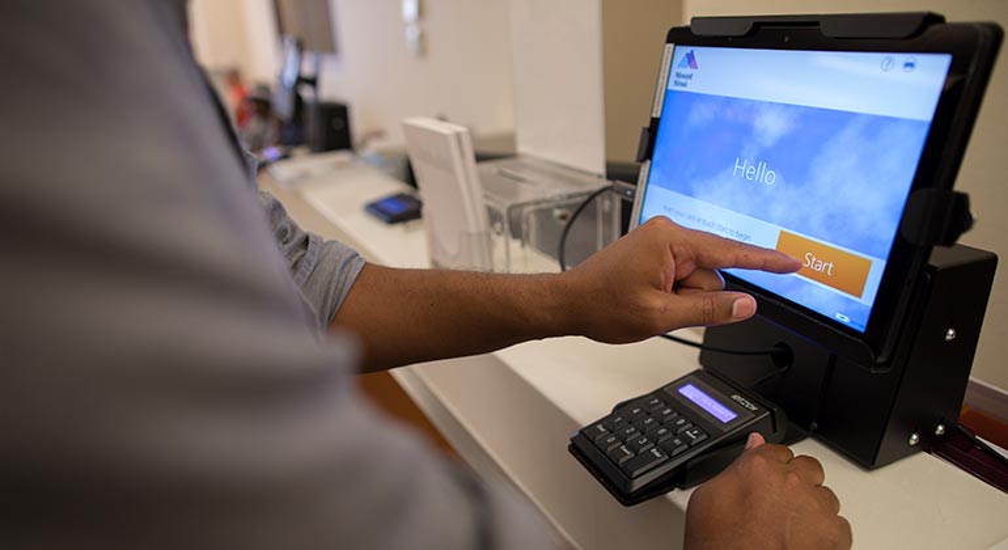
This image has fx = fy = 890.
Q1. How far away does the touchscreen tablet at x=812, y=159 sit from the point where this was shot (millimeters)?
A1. Roughly 601mm from the viewpoint.

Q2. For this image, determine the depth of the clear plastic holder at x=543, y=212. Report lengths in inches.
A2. The depth is 40.6in.

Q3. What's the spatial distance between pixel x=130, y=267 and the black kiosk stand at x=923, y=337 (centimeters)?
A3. I get 51.8cm.

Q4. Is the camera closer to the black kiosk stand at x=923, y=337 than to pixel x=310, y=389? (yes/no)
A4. No.

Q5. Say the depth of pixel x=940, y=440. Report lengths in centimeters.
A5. About 67.0cm from the camera.

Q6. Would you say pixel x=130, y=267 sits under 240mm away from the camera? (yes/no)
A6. No.

